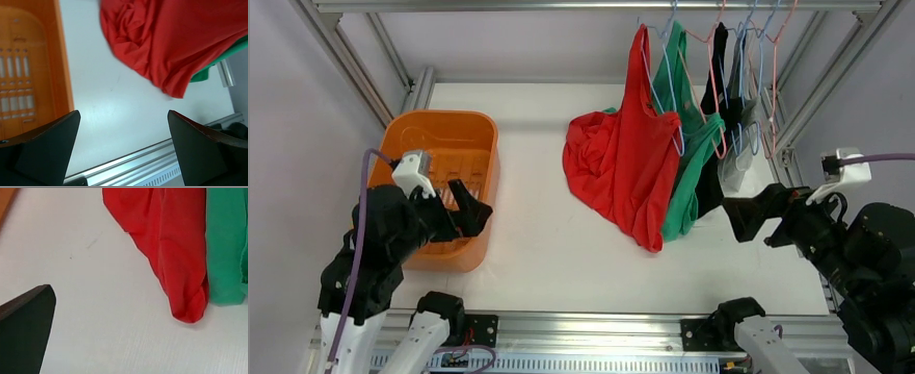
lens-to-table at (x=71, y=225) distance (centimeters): 67.4
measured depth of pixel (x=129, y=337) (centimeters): 56.5
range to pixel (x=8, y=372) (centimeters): 11.3
